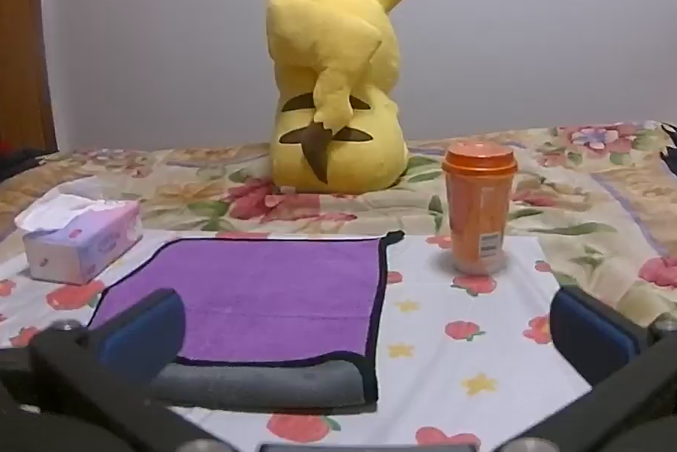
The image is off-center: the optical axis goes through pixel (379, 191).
What is the camera-relative position of the orange cup, in millimetres, with the axes x right, y down, z forward?
(112, 7, 560)

What is the position of the yellow plush toy in millimetres, measured from the camera along the axes x right, y down, z forward?
(-63, -192, 863)

